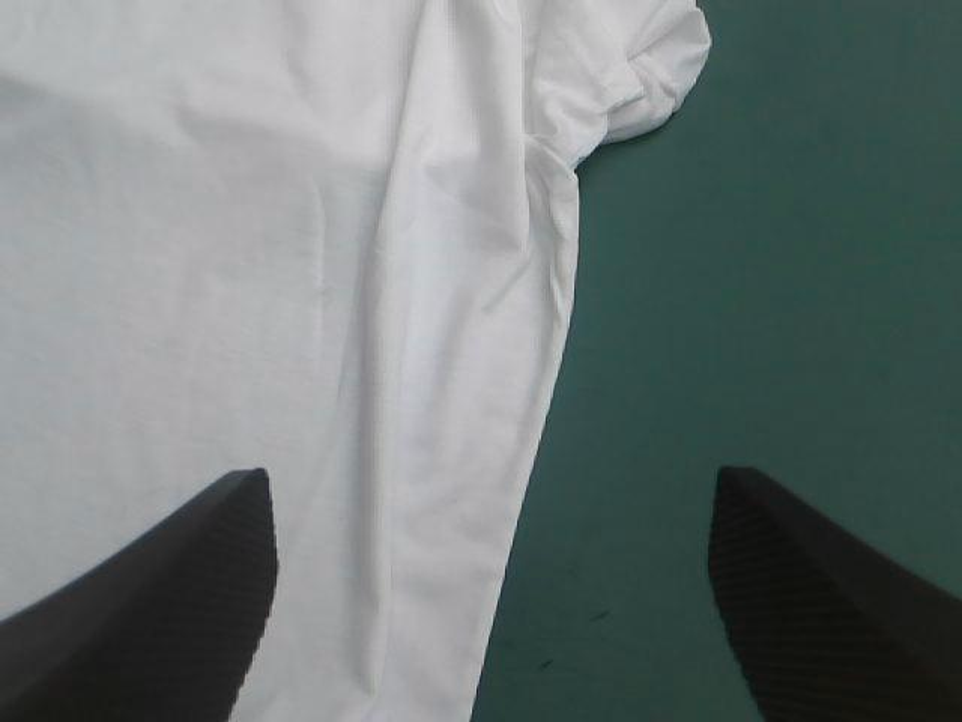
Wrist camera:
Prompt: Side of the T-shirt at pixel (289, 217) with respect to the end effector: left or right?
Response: Left

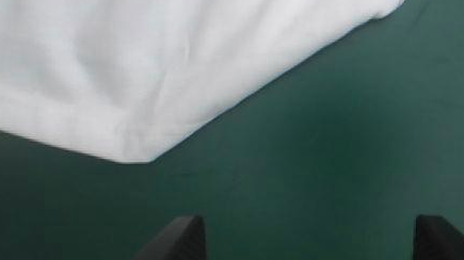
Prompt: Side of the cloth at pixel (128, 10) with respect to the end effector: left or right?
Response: Left

